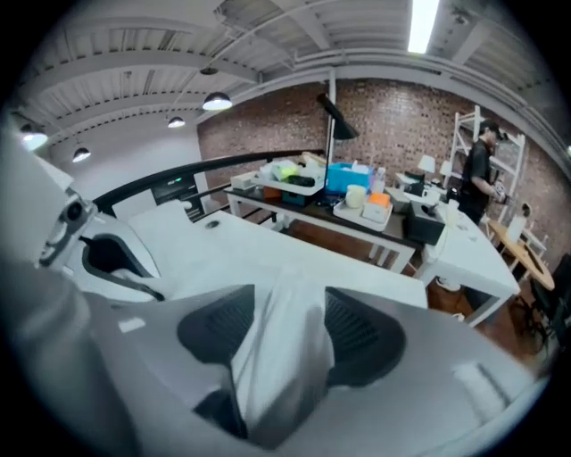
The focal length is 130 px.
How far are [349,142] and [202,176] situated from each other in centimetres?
622.9

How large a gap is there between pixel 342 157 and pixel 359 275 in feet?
8.386

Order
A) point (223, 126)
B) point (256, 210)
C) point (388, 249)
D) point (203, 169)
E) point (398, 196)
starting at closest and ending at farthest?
1. point (398, 196)
2. point (203, 169)
3. point (388, 249)
4. point (256, 210)
5. point (223, 126)

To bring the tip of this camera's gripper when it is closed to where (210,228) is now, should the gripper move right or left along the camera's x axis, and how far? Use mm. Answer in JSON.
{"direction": "left", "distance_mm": 286}

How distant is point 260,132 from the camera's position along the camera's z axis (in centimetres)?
301.2

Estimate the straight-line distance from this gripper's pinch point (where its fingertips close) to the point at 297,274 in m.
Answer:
0.189

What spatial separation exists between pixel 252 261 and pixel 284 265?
82 mm

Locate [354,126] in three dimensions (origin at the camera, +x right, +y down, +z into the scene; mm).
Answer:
(1178, -1673, 1904)

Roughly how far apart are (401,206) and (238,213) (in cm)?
108.1

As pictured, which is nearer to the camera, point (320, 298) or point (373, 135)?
point (320, 298)

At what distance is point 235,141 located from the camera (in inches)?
140.89

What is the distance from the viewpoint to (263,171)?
689 millimetres

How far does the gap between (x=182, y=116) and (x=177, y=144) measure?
1151 millimetres

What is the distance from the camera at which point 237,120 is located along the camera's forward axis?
10.493ft

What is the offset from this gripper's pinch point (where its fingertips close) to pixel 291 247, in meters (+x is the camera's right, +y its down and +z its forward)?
(0.019, 0.018, 0.264)

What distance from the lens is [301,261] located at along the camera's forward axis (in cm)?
32.5

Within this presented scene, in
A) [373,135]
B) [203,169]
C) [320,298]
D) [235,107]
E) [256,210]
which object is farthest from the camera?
[235,107]

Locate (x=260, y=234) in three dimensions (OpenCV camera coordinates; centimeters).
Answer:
(-8.5, 3.9, 43.2)

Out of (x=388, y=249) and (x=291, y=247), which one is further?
(x=388, y=249)

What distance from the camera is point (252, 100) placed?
2677 mm

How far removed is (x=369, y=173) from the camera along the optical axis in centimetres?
69.0

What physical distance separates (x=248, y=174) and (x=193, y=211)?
607.3 centimetres

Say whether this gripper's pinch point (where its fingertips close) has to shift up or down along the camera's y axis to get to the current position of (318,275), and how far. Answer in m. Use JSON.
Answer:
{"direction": "down", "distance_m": 0.066}

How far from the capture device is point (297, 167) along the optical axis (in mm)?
717

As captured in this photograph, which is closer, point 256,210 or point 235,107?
point 256,210

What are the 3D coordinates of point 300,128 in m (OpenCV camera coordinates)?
(0.274, -1.941, 2.465)

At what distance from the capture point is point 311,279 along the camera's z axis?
0.272 meters
